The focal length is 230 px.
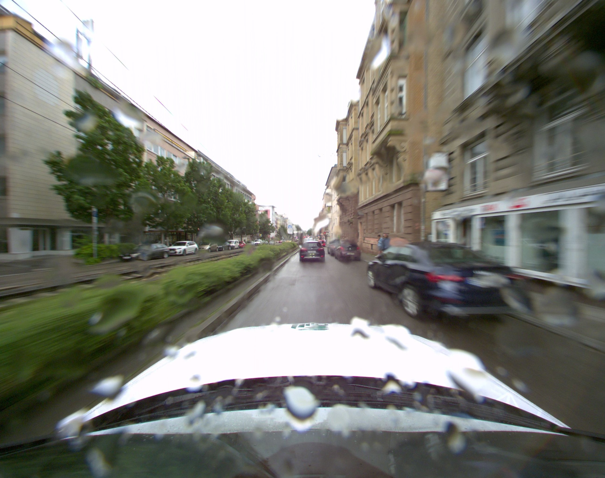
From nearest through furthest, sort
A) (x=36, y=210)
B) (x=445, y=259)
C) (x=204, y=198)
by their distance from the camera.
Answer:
(x=445, y=259) → (x=36, y=210) → (x=204, y=198)

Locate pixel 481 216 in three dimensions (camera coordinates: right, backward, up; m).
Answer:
(5.47, -7.08, 0.64)

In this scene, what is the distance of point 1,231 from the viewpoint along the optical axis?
19.9 meters

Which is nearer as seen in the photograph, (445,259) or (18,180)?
(445,259)

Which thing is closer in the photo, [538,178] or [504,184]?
[538,178]

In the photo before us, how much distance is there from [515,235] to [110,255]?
24658 mm

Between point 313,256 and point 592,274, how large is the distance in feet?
38.0

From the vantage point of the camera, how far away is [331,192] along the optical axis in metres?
55.5

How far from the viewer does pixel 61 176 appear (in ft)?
54.9

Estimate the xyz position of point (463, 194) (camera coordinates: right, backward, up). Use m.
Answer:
(6.02, -8.68, 1.65)

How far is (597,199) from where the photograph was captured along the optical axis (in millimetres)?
4208

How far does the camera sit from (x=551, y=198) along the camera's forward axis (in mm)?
5003

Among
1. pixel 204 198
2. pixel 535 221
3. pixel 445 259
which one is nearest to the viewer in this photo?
pixel 445 259

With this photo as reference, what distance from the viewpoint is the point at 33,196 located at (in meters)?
16.8

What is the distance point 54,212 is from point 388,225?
26.2 meters

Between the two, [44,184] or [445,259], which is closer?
[445,259]

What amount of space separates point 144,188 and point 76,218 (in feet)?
16.6

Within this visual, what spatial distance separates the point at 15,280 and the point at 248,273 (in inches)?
416

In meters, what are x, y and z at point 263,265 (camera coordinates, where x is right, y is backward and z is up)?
(-2.09, -11.04, -1.36)

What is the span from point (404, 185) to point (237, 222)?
3991 centimetres

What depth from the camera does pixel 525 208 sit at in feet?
18.5

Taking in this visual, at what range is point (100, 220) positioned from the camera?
714 inches

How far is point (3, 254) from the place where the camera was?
1647cm
